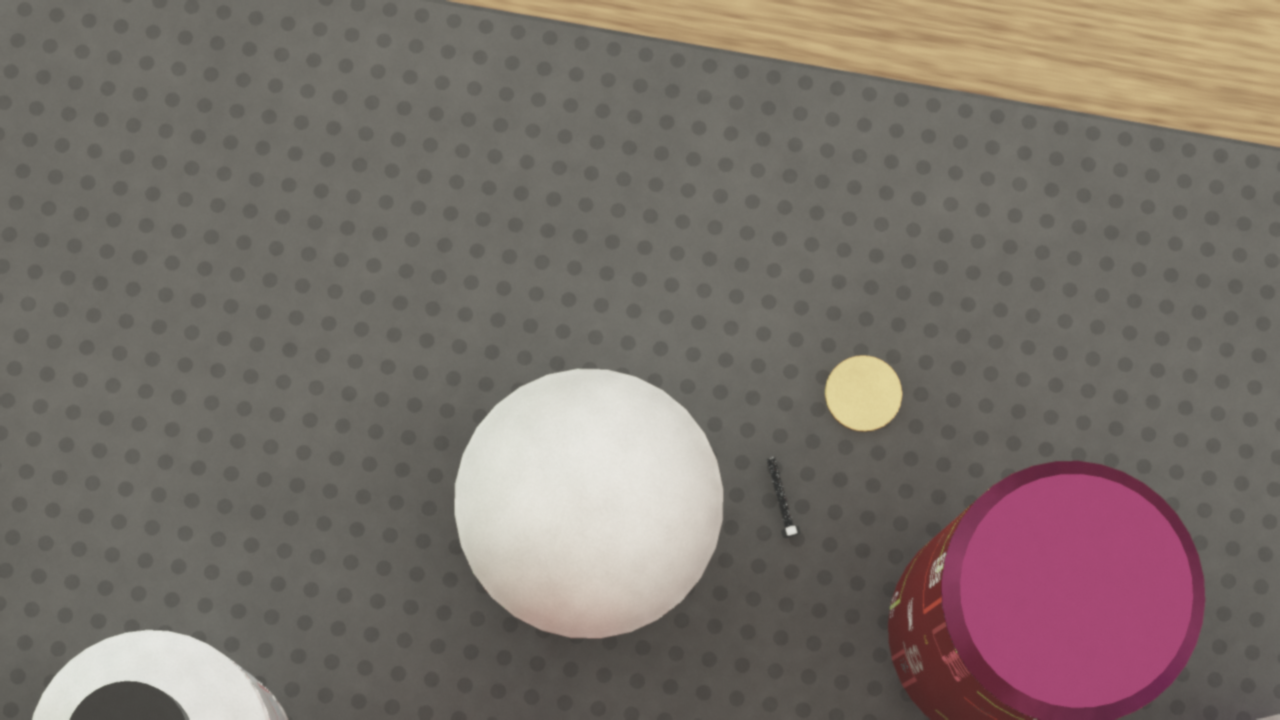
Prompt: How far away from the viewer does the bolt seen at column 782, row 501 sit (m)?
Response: 0.849 m

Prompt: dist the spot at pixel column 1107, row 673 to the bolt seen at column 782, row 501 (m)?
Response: 0.149 m

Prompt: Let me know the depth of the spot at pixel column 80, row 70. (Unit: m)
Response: 0.868 m

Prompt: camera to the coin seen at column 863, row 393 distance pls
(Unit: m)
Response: 0.857 m

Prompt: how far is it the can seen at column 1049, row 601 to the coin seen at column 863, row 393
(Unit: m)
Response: 0.144 m

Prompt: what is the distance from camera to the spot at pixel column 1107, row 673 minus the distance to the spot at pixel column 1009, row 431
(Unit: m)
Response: -0.134 m

